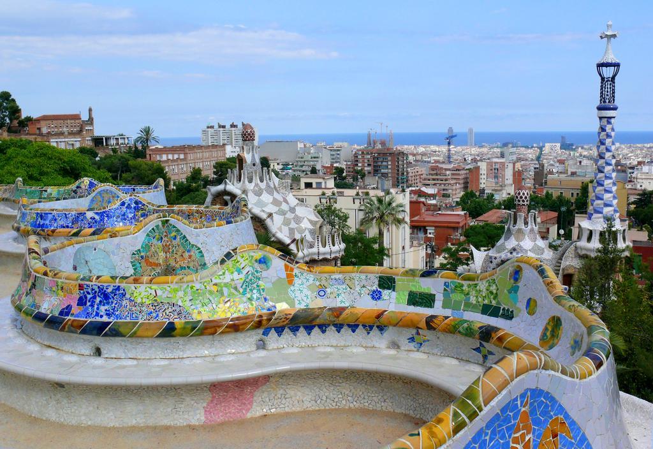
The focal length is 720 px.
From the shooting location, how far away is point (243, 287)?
799 centimetres

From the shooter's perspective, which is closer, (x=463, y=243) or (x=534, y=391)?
(x=534, y=391)

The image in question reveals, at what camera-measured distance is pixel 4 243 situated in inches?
517

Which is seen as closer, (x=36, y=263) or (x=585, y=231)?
(x=36, y=263)

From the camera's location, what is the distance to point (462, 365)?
738cm

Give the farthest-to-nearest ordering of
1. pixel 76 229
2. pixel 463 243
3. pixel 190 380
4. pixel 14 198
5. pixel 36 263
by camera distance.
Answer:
1. pixel 463 243
2. pixel 14 198
3. pixel 76 229
4. pixel 36 263
5. pixel 190 380

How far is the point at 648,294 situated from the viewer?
13516 millimetres

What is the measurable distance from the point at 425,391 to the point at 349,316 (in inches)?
48.7

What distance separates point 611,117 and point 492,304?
14.4 metres

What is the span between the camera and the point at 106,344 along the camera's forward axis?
7.48 m

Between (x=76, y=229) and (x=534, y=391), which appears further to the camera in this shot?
(x=76, y=229)

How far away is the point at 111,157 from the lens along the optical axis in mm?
61656

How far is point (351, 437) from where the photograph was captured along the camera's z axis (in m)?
6.69

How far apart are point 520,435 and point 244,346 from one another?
367cm

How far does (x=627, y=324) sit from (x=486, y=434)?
7476mm

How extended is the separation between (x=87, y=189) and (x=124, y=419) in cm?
943

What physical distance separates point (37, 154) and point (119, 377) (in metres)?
22.2

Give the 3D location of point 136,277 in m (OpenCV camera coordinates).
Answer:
(-2.02, 0.57, 7.66)

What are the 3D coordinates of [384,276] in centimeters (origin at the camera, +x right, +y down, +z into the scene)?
(68, 61, 841)

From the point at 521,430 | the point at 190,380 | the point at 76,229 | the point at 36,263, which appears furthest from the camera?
the point at 76,229

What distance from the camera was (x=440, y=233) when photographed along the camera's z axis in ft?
167

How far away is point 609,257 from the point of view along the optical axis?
15.8 m

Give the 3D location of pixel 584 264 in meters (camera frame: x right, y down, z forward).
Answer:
(6.17, 0.95, 17.27)
